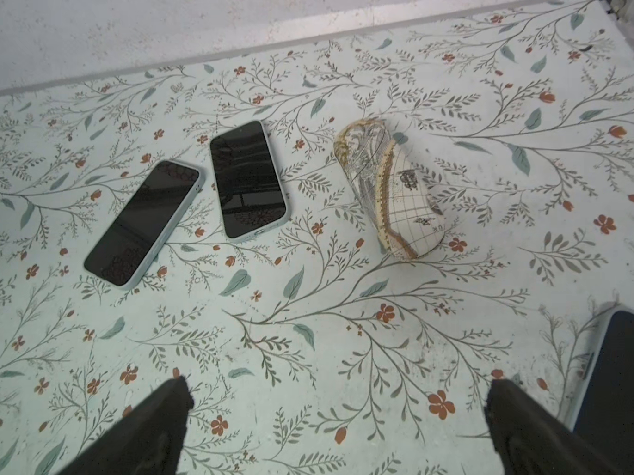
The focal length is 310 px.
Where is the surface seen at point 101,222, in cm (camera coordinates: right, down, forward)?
(-26.7, -1.9, 40.7)

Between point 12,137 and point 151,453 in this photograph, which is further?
point 12,137

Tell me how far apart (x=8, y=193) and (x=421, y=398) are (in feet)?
1.95

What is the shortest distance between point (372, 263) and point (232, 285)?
0.473 ft

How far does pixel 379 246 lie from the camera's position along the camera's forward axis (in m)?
0.30

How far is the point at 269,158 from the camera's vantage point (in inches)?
14.66

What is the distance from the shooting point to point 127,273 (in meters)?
0.35

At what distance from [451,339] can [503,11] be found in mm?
430

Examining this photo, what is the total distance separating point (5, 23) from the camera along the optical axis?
530 millimetres

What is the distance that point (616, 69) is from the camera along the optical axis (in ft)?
1.06

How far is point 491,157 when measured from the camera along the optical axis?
1.031 ft

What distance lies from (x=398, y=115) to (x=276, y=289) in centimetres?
23.9

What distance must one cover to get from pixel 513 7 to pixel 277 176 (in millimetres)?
402

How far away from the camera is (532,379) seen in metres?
0.23

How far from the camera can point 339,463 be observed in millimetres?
241

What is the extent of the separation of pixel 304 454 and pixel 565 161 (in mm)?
350

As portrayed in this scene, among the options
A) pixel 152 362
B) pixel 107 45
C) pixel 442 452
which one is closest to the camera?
pixel 442 452

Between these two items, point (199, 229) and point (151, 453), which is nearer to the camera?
point (151, 453)

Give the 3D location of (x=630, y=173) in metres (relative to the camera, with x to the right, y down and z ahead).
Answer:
(0.301, -0.057, 0.272)

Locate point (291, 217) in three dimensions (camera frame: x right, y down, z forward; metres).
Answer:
(-0.027, -0.021, 0.344)

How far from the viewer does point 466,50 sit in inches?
15.20

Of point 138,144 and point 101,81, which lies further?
point 101,81

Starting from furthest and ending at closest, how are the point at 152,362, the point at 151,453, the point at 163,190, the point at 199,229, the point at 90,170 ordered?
the point at 90,170
the point at 163,190
the point at 199,229
the point at 152,362
the point at 151,453
